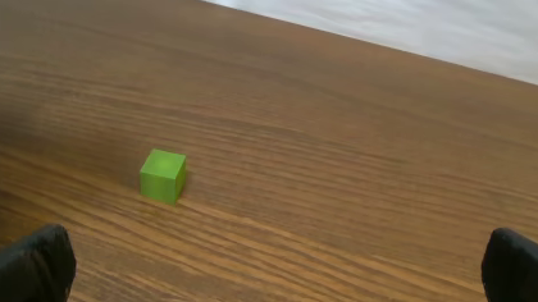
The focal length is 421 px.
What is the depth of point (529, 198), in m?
0.387
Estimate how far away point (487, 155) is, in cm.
43.2
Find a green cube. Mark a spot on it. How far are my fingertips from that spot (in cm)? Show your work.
Where the fingertips would meet: pixel (277, 251), depth ≈ 9.9 cm
Green cube: pixel (162, 174), depth ≈ 30.5 cm
Ahead = object depth - fingertip depth = 30.5 - 9.9 = 20.6 cm
Right of the fingertips ≈ -8.3 cm
Down from the fingertips ≈ 0.8 cm
Distance = √(ahead² + right² + down²) = √(20.6² + (-8.3)² + 0.8²) = 22.2 cm
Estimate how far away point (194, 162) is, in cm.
35.3
